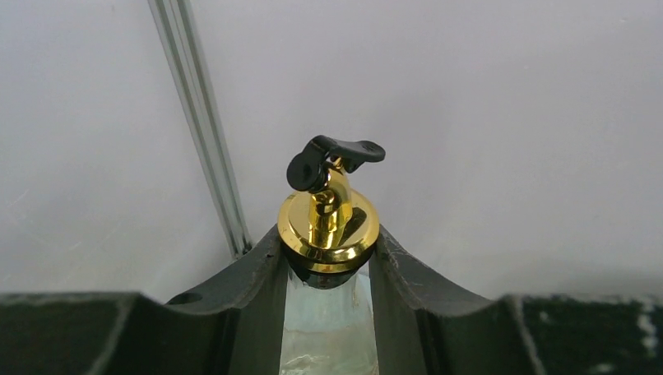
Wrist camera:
The camera sees pixel (207,119) at a depth of 0.475m.
The camera sees pixel (195,333) at a depth of 0.047m.
The camera sees pixel (10,62) at a depth of 0.267m.
